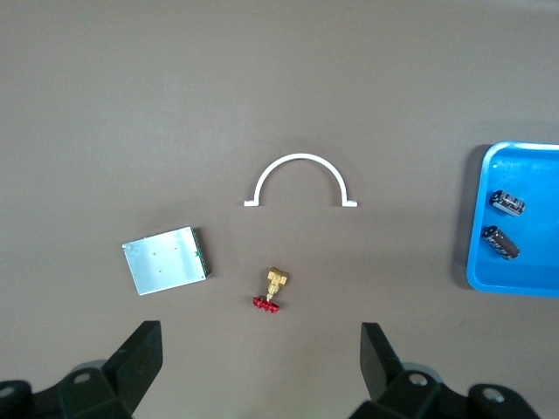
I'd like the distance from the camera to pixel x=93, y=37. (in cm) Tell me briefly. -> Looks like 59 cm.
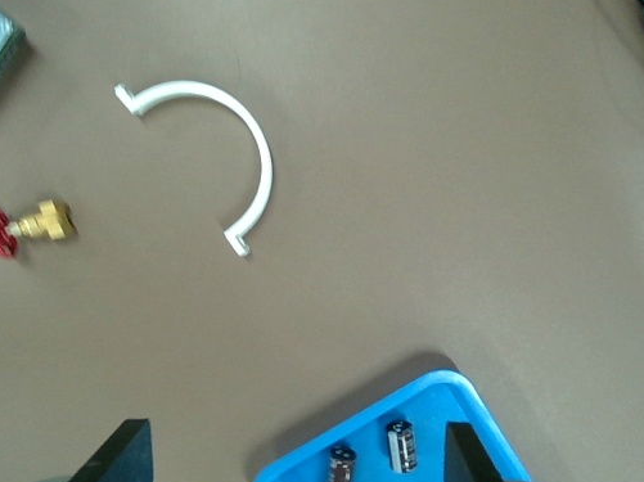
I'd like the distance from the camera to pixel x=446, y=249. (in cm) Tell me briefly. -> Looks like 52 cm.
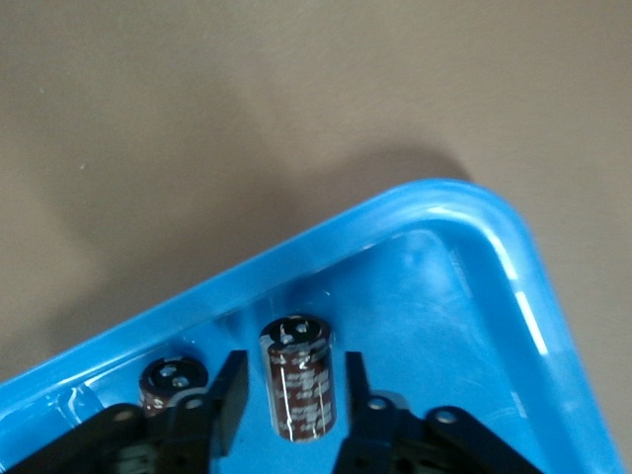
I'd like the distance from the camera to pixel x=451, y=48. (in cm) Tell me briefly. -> Looks like 14 cm.
